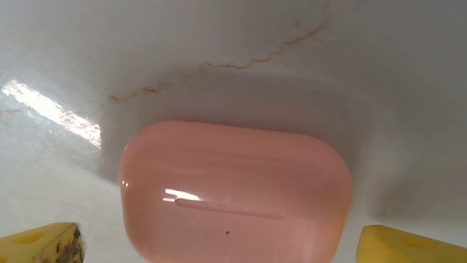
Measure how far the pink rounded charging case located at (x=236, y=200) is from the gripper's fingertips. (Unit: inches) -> About 0.8 in
